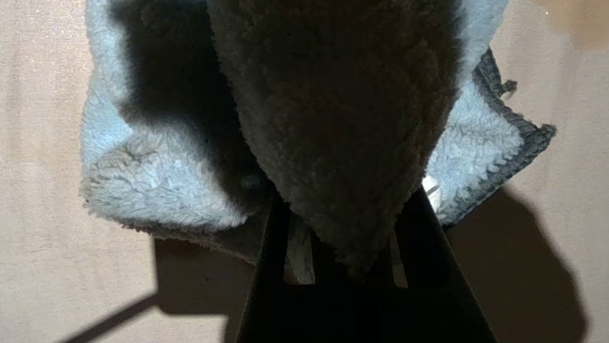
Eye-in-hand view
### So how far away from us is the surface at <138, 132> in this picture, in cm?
Approximately 11.3 centimeters.

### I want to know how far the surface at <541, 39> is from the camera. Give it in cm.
Approximately 18.4 centimeters.

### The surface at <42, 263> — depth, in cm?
Approximately 17.9 centimeters.

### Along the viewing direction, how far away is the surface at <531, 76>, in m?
Approximately 0.187 meters.

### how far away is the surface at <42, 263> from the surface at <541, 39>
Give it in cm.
Approximately 19.5 centimeters.

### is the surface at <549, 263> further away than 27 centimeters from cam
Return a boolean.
False

